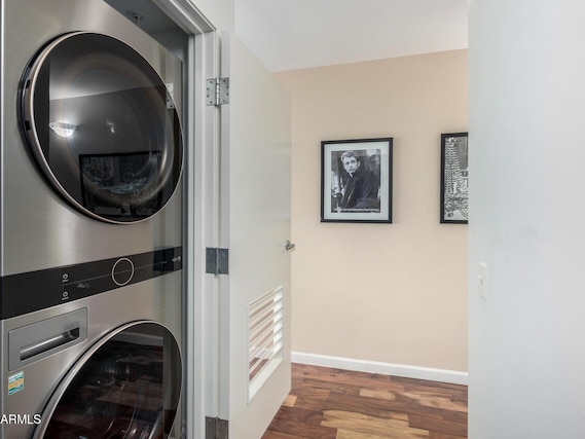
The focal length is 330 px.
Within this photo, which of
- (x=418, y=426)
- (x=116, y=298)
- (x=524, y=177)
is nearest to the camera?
(x=524, y=177)

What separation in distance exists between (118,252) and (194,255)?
39cm

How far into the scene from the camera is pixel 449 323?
7.66 feet

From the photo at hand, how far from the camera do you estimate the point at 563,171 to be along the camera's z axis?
2.04 feet

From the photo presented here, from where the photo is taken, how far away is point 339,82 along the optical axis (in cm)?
253

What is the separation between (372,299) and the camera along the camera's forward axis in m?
2.49

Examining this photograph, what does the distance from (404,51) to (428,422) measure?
2.39 meters

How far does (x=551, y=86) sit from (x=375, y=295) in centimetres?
202

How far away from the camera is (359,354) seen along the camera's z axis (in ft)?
8.28

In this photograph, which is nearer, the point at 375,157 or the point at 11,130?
the point at 11,130

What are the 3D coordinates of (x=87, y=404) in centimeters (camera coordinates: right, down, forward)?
(-55, 50, 90)

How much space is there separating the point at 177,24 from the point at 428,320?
7.66ft

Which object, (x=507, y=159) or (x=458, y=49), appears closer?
(x=507, y=159)

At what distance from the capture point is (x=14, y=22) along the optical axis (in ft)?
2.29

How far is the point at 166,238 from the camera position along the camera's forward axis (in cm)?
123

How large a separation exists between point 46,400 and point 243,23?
6.76ft

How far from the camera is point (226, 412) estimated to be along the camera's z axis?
54.5 inches

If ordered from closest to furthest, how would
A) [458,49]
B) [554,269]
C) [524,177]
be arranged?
[554,269] < [524,177] < [458,49]

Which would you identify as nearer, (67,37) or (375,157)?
(67,37)

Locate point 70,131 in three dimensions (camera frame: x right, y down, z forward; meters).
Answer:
(-0.54, -0.22, 0.82)

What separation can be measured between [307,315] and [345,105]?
65.8 inches

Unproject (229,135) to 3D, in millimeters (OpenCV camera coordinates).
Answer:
(-258, -347, 1364)

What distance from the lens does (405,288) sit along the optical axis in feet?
7.95
